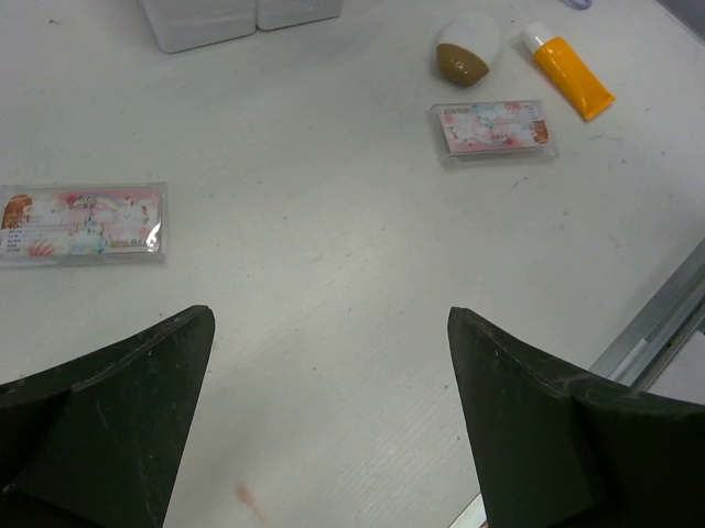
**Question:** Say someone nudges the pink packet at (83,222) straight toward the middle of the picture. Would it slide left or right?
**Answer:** right

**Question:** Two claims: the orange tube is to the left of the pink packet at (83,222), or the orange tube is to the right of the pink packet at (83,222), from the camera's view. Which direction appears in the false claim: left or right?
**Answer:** left

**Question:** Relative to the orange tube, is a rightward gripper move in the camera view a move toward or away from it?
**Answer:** toward

